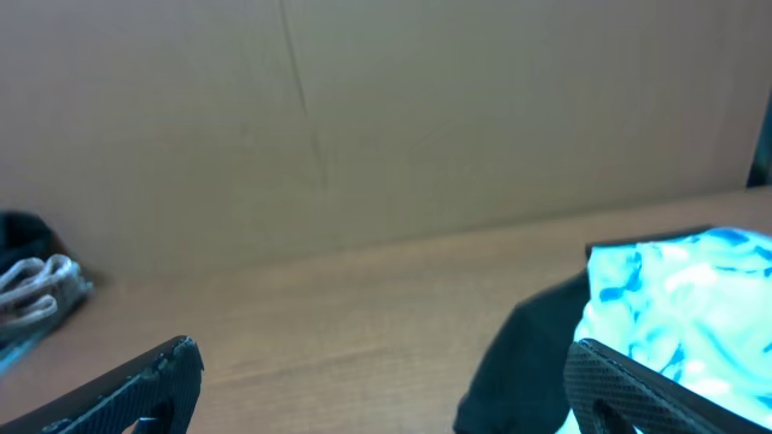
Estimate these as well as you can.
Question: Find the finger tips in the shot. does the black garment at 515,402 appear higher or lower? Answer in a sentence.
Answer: The black garment at 515,402 is lower in the shot.

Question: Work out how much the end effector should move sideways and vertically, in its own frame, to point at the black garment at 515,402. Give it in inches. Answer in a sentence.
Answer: Aligning the claw with the black garment at 515,402 in the gripper's frame takes 4in to the right and 8in down.

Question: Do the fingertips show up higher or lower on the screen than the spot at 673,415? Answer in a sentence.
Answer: In the 2D image, the fingertips appear higher than the spot at 673,415.

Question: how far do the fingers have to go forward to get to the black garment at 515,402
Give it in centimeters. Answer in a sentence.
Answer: In the gripper's forward direction, the gap from the tips to the black garment at 515,402 measures 16cm.

